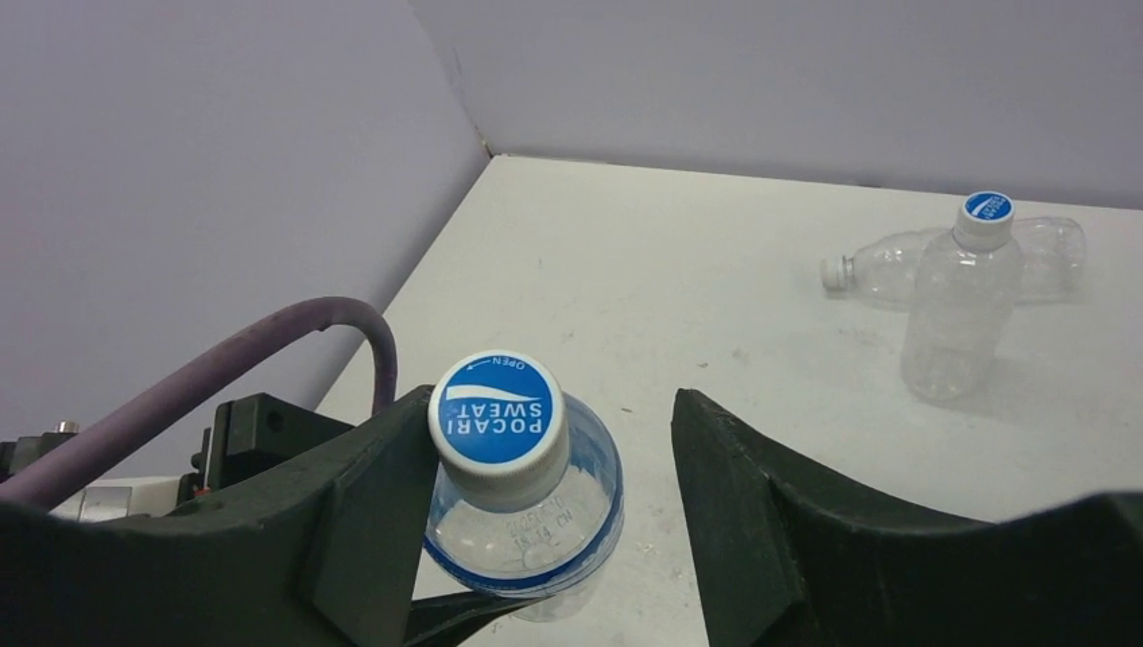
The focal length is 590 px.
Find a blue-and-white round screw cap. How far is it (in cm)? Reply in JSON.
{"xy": [498, 414], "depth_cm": 12.1}
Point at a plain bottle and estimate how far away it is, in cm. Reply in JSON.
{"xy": [969, 268], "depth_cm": 39.7}
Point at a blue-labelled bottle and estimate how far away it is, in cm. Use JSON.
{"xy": [557, 529], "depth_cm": 15.9}
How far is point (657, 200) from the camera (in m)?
0.772
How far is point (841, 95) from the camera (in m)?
0.610
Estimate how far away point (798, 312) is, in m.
0.612
